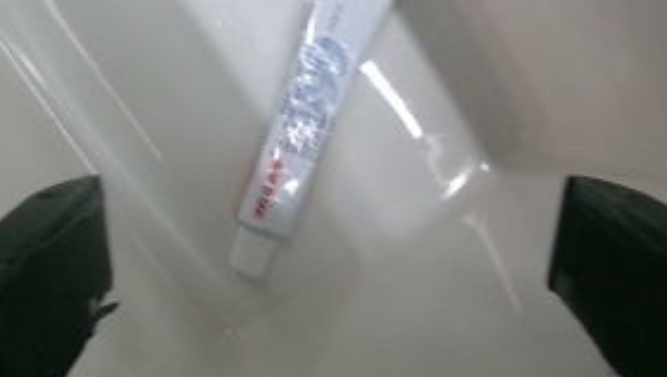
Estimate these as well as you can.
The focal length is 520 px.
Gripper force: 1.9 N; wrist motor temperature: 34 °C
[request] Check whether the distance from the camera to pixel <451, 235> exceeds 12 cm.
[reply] Yes
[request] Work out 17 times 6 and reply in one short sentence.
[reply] 17 times 6 is 102.
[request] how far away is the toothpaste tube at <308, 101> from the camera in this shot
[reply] 19.7 cm
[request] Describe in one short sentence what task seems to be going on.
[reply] The gripper seems to be getting ready to pick up a tube from a container.
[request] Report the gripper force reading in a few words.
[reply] 1.9 N
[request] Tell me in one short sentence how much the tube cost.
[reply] I can't tell the tube's price from the photo.
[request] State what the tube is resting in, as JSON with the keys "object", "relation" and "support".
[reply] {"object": "tube", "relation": "in", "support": "pale, shiny container"}
